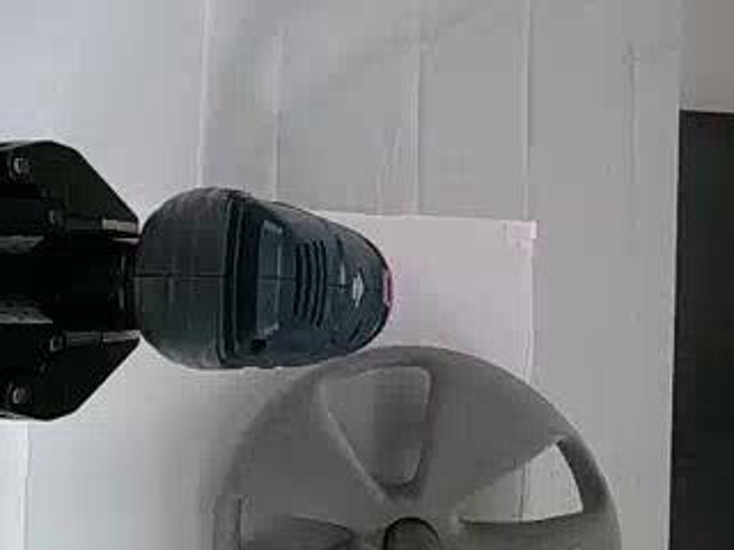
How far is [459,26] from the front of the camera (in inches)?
41.02

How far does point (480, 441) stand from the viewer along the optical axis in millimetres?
345

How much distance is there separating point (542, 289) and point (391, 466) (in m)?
0.752

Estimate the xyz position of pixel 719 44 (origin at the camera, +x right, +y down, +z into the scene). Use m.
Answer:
(0.783, -0.515, 1.151)

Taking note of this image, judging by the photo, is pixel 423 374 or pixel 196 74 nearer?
pixel 423 374

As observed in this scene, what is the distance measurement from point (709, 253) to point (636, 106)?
36.8cm

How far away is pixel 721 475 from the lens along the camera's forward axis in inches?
45.40

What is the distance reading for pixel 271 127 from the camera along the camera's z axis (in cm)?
97.7

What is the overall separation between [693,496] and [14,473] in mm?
1318

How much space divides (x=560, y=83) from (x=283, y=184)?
0.625 m

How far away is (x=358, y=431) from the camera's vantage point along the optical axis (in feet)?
1.300

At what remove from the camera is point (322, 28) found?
39.26 inches

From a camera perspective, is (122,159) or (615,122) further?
(615,122)

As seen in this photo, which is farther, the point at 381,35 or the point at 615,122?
the point at 615,122

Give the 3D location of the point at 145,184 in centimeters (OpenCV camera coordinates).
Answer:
(-41.1, -16.8, 89.3)

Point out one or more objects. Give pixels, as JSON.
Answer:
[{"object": "drill", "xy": [297, 283]}]

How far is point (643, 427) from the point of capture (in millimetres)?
1076

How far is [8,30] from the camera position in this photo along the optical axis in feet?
2.809
